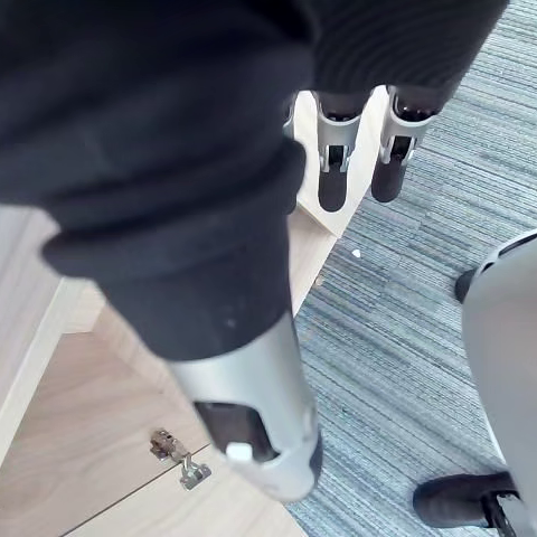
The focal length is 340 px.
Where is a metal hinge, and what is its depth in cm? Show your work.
Location: (167, 446)
Edges: (153, 434), (200, 481)
Size in the image = √((200 − 153)² + (481 − 434)²) = 66 px
Real size ≈ 10.0 cm
Depth = focal length × real size / size in the image = 340 × 10.0 / 66 = 51.5 cm
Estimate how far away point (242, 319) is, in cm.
5.1
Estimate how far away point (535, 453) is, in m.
0.124
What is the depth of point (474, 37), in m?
0.069
